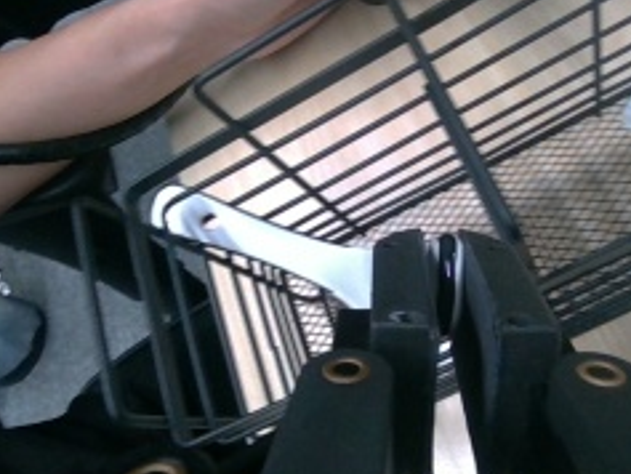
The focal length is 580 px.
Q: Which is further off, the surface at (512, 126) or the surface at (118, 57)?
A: The surface at (118, 57)
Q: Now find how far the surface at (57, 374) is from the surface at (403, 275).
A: 133.9 centimetres
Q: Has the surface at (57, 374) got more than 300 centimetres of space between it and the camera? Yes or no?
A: No
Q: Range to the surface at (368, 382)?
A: 6.7 centimetres
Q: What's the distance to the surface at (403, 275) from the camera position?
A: 8.9 centimetres
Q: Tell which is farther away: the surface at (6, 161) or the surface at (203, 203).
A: The surface at (6, 161)
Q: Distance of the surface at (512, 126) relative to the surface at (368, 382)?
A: 20.6 centimetres
